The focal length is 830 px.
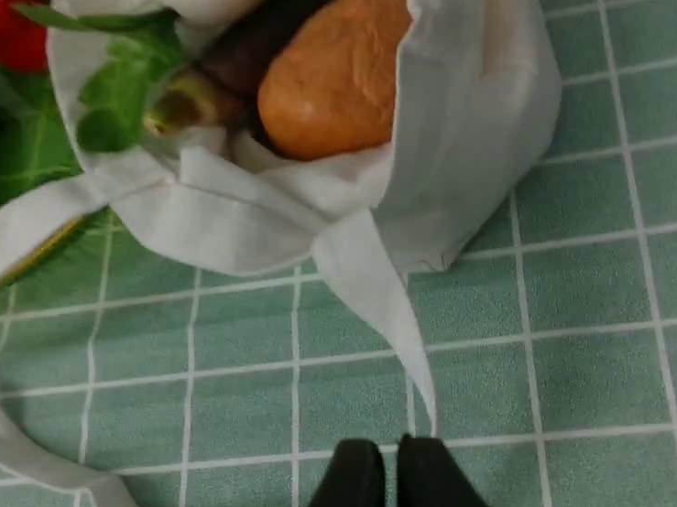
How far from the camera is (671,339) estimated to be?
12.29 inches

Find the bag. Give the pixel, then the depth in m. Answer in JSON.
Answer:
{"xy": [480, 105], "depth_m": 0.317}

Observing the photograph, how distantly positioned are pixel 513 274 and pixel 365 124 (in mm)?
87

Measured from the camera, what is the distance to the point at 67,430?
36.4 cm

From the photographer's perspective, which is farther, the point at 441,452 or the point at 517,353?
the point at 517,353

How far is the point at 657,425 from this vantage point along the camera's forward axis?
0.301 meters

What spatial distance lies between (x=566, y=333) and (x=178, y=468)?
168 mm

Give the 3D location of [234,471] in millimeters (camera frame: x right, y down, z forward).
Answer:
(-43, 89, 337)

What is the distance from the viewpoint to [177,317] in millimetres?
372

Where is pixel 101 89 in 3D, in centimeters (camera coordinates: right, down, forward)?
(-9.9, -6.9, 35.5)

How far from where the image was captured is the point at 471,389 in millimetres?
325

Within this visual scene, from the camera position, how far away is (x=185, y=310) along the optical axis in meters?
0.373

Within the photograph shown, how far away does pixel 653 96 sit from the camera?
35.7 centimetres

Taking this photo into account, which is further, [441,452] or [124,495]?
[124,495]

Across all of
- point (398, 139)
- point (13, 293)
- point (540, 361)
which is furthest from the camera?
point (13, 293)

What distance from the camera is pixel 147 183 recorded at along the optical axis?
32.0 cm

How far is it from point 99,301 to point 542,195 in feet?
0.675

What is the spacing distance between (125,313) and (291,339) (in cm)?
8.3
